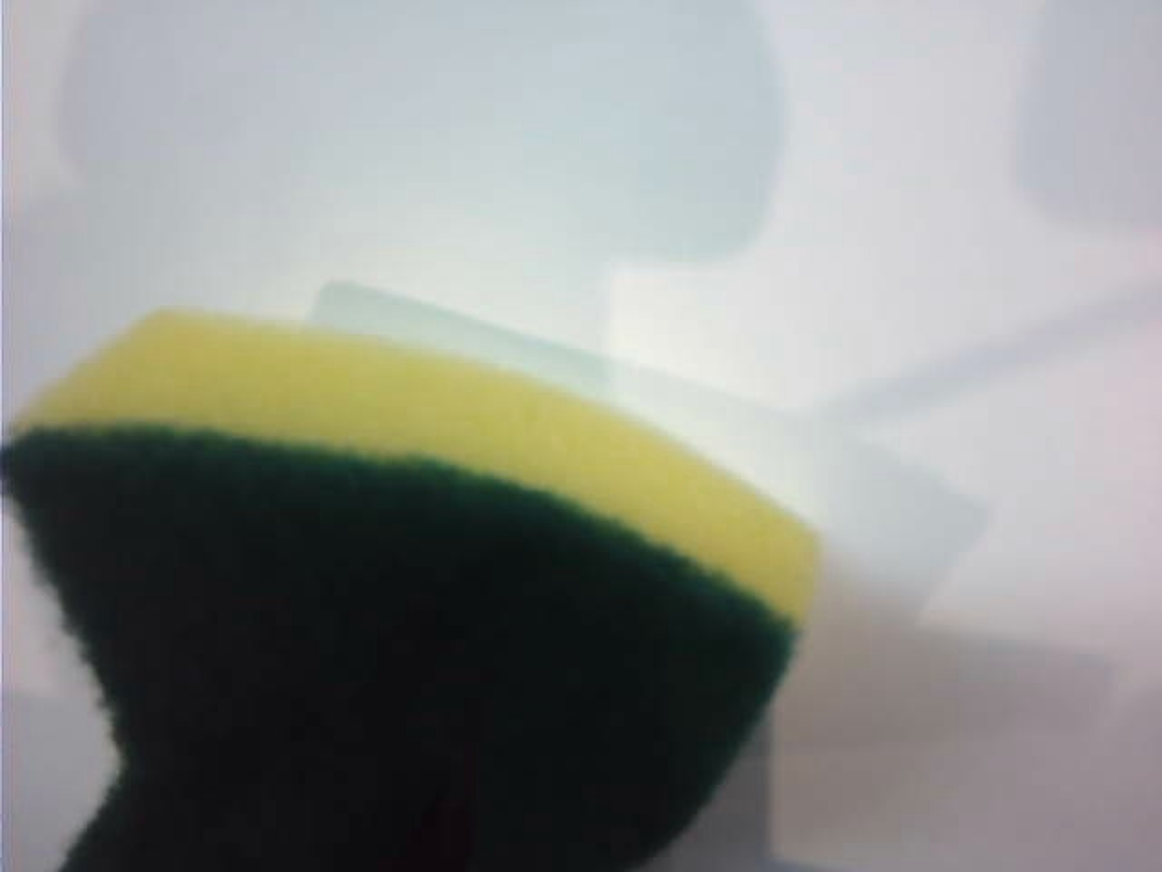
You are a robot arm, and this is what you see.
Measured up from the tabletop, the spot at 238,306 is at 0.000 meters.
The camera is 0.086 meters above the tabletop.
